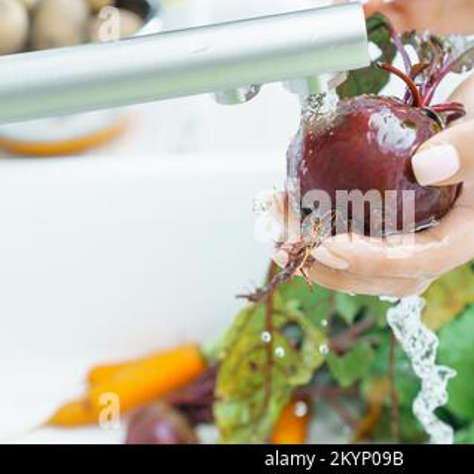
How far should the jaws open to grab the carrot @ (x=132, y=384)?
=> It measures about 3.2 centimetres.
Please work out how wide the beetroot @ (x=379, y=149) is.
=> I'd put it at 8.0 centimetres.
What's nearer the camera in this picture, the carrot @ (x=132, y=384) or the beetroot @ (x=379, y=149)?
=> That would be the beetroot.
Please compute the straight-line distance between the carrot @ (x=132, y=384) and the leafy green @ (x=263, y=370).
=> Just about 14.4 centimetres.
